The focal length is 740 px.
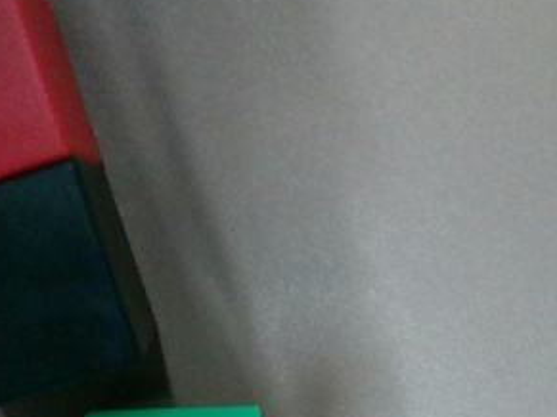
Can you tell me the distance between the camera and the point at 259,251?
0.507 feet

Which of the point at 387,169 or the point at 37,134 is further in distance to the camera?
the point at 387,169

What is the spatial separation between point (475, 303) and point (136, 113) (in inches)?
3.21

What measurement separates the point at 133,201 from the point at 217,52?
35mm

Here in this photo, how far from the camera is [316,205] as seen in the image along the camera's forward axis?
0.511 ft

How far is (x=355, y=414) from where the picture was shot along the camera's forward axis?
158mm

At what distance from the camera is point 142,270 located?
15.2 cm

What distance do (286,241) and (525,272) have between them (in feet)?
0.170

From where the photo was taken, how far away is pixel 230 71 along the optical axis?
0.153 m

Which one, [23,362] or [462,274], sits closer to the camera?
[23,362]

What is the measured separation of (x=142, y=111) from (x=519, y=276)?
87mm

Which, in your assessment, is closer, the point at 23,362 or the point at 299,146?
the point at 23,362

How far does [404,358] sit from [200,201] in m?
0.055

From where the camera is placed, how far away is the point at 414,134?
6.20 inches

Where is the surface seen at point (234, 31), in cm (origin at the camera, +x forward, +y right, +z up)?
(15.3, -0.9, 3.6)

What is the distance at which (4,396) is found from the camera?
116 mm

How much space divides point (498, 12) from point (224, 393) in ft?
0.319

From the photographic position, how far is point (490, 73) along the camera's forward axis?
15.9 cm

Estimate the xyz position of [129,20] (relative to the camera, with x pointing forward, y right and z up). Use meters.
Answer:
(0.150, -0.030, 0.038)

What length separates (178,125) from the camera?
152 mm

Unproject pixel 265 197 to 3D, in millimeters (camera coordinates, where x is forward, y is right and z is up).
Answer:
(154, -3, 2)
